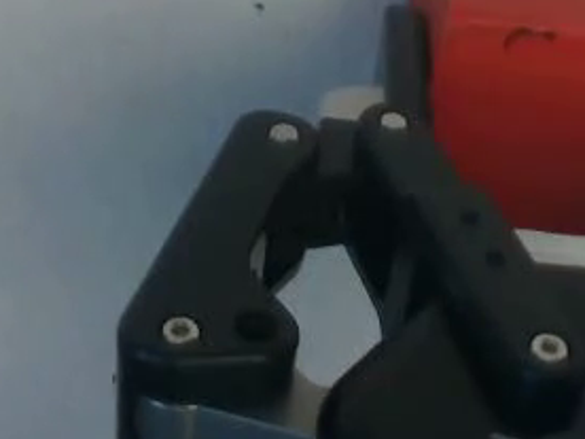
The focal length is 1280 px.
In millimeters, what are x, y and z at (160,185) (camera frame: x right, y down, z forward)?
(-32, -8, 317)

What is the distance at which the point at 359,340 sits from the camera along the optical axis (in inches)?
13.88

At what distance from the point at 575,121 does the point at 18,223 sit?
15.5 cm

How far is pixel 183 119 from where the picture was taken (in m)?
0.304

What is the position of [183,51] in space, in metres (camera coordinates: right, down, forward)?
(-0.024, -0.037, 0.291)

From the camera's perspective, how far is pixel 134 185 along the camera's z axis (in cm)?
31.8

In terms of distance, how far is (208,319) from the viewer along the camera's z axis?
0.521 feet

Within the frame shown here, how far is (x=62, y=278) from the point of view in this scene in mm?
339

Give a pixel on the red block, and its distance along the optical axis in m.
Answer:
[558,79], 0.224 m

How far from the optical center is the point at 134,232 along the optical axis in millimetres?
328

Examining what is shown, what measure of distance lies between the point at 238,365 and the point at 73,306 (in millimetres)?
199

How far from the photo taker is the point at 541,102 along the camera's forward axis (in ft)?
0.745

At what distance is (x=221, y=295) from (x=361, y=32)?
0.136 meters

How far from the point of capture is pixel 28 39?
0.289 metres

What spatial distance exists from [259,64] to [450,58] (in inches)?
3.10
